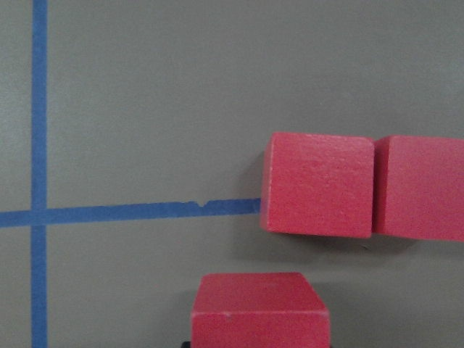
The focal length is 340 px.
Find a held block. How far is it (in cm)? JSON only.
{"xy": [257, 308], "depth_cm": 13.2}
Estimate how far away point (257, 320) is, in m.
0.128
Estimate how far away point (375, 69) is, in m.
0.220
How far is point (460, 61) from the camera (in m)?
0.220
